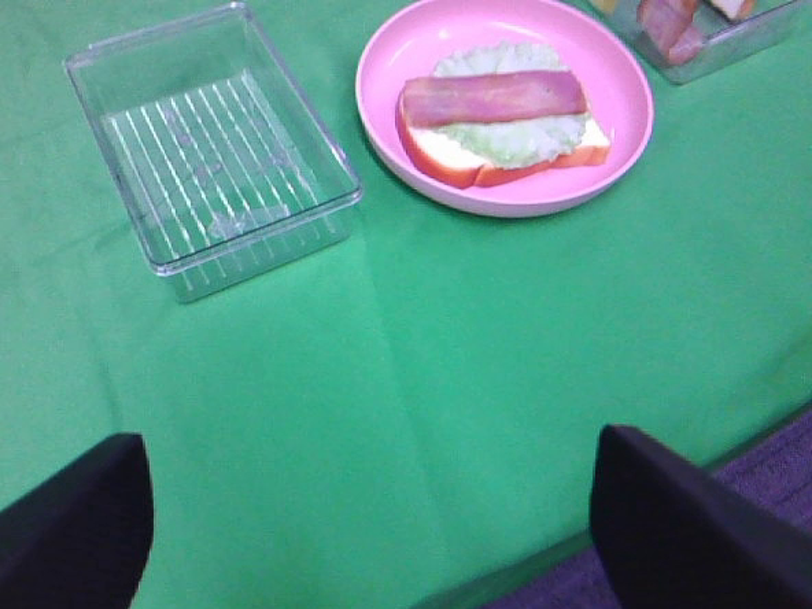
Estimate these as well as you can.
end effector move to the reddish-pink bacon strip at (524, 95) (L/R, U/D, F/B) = Right by 114 mm, up by 37 mm and forward by 395 mm.
